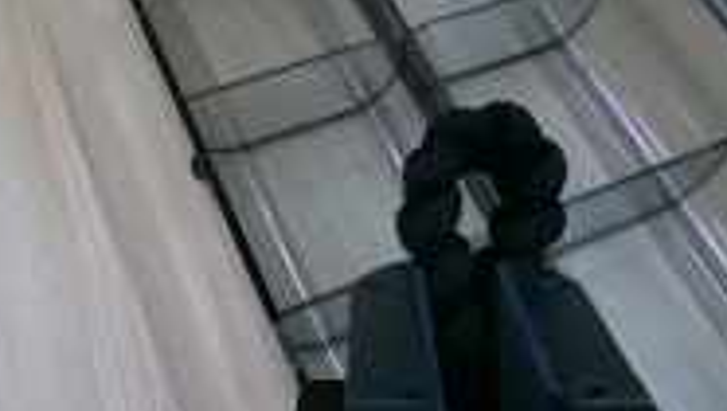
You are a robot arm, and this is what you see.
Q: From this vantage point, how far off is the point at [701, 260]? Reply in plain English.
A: From the lens, the point at [701, 260] is about 21.0 cm away.
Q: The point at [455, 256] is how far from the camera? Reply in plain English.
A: Along the camera's viewing axis, the point at [455, 256] is 10.0 cm out.
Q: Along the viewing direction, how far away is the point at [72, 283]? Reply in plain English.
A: Measured from the camera, the point at [72, 283] is 20.0 cm away.
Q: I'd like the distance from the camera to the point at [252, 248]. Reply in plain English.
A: The camera's distance to the point at [252, 248] comes out to 20.6 cm.
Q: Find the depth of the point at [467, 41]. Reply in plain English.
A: The point at [467, 41] sits 22.8 cm from the camera.
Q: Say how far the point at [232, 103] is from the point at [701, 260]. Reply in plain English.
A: The straight-line distance between the point at [232, 103] and the point at [701, 260] is 12.2 cm.
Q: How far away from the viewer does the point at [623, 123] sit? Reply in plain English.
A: The point at [623, 123] is at a depth of 23.1 cm.
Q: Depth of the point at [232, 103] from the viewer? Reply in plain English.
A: Relative to the camera, the point at [232, 103] sits at a depth of 20.8 cm.
